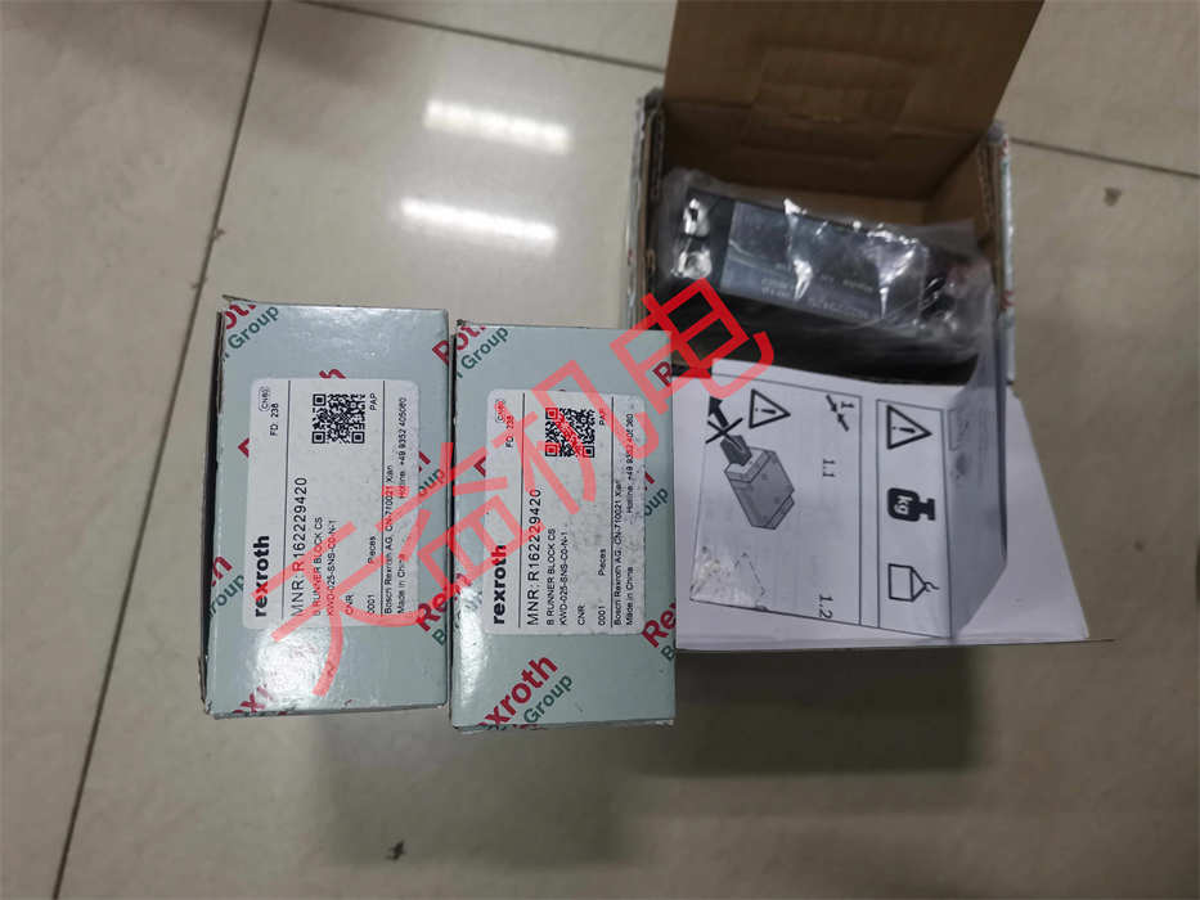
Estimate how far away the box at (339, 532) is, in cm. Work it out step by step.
Opposite edges: (314, 304), (314, 714)
True size ≈ 13.0 cm
Apparent size = 714 − 304 = 410 px
Focal length ≈ 900 px
Depth = focal length × true size / apparent size = 900 × 13.0 / 410 = 28.5 cm
